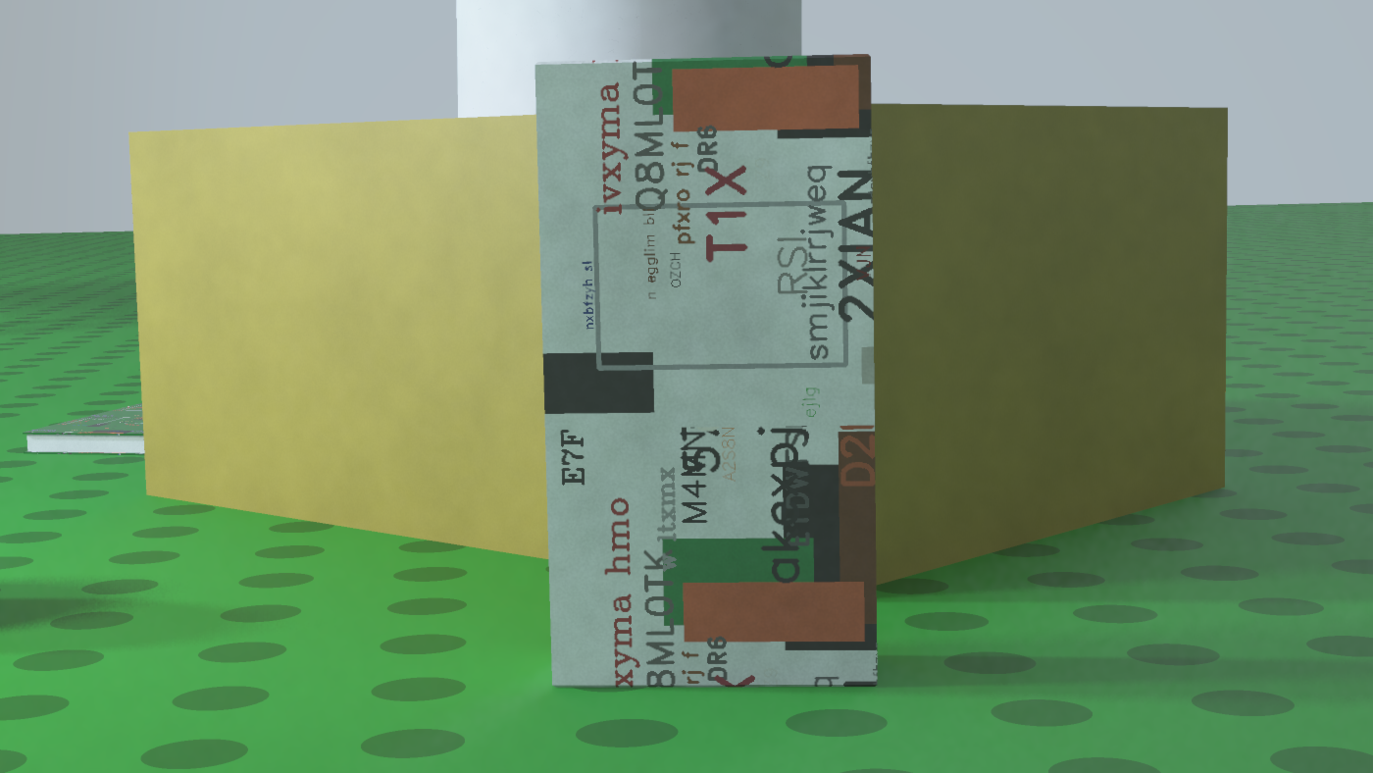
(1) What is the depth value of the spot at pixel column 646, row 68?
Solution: 575 millimeters
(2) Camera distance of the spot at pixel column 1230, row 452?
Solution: 1032 millimeters
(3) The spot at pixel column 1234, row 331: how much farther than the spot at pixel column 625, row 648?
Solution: 1130 millimeters
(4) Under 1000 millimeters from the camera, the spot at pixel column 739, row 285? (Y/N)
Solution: Y
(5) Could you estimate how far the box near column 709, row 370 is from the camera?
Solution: 583 millimeters
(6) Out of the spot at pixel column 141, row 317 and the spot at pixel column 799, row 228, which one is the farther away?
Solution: the spot at pixel column 141, row 317
